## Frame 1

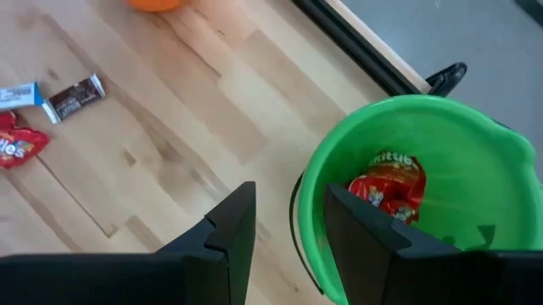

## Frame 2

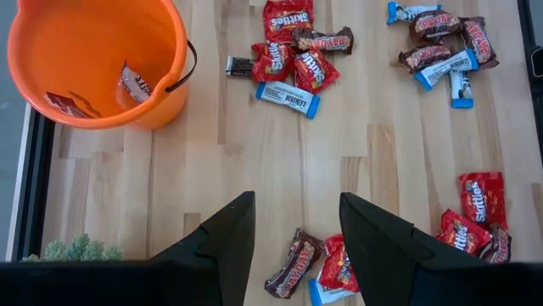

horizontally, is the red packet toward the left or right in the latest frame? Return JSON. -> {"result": "right"}
